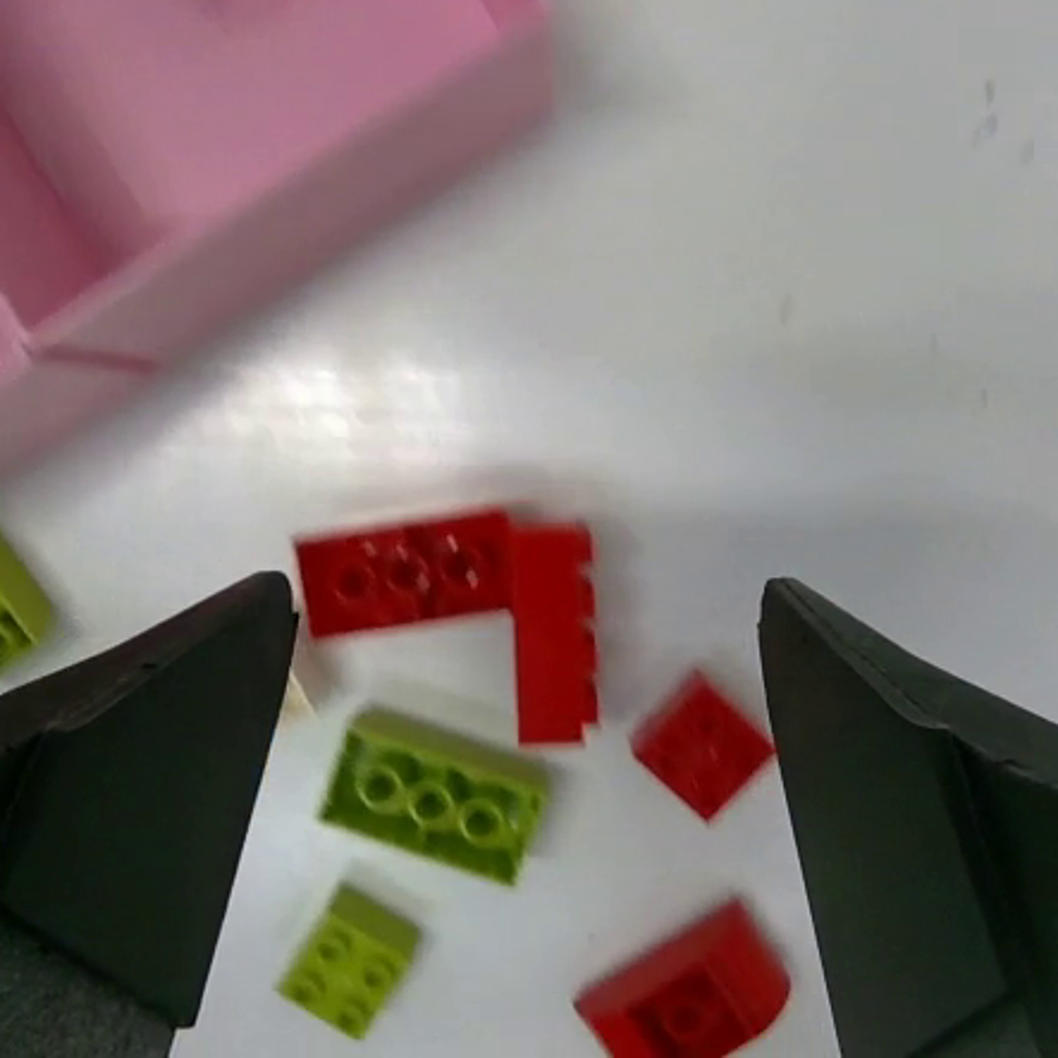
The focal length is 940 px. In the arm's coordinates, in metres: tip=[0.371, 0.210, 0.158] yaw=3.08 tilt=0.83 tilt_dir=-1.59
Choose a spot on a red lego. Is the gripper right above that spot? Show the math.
Red lego: pixel (698, 741)
Going straight down, the gripper lands at: (559, 530)
Offset right in the picture ≈ 0.041 m
Offset up in the picture ≈ -0.065 m
Picture right, in the arm's axes = (cos(yaw), sin(yaw)) = (cos(3.08), sin(3.08)) = (-0.998, 0.062)
Picture up, in the arm's axes = (-sin(yaw), cos(yaw)) = (-0.062, -0.998)
Move = offset right * picture right + offset up * picture up = 0.041 * (-0.998, 0.062) + (-0.065) * (-0.062, -0.998) = (-0.037, 0.067) m
Target = tip + move = (0.371, 0.210) + (-0.037, 0.067) = (0.334, 0.277) m
Length of the move = sqrt((-0.037)^2 + 0.067^2) = 0.077 m
Lined up (within 0.02 m)? 0.077 >= 0.02, so no
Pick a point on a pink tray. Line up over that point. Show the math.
Pink tray: pixel (56, 156)
Going straight down, the gripper lands at: (559, 530)
Offset right in the picture ≈ -0.156 m
Offset up in the picture ≈ 0.112 m
Picture right, in the arm's axes = (cos(yaw), sin(yaw)) = (cos(3.08), sin(3.08)) = (-0.998, 0.062)
Picture up, in the arm's axes = (-sin(yaw), cos(yaw)) = (-0.062, -0.998)
Move = offset right * picture right + offset up * picture up = -0.156 * (-0.998, 0.062) + 0.112 * (-0.062, -0.998) = (0.149, -0.121) m
Target = tip + move = (0.371, 0.210) + (0.149, -0.121) = (0.520, 0.089) m
Length of the move = sqrt(0.149^2 + (-0.121)^2) = 0.192 m
Already lined up (within 0.02 m)? 0.192 >= 0.02, so no
